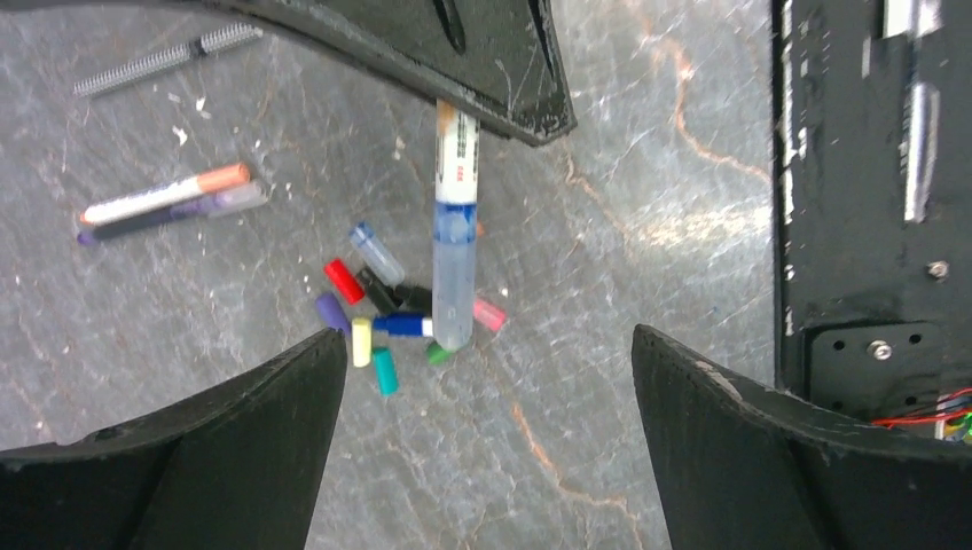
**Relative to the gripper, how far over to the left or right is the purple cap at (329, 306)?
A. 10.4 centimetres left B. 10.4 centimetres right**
A.

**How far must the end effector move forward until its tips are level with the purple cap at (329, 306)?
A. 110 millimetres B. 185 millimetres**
A.

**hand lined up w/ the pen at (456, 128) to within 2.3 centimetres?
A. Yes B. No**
B.

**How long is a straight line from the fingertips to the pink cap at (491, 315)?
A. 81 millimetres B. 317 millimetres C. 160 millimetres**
C.

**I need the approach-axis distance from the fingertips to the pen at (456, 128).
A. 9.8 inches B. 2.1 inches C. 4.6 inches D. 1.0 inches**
D.

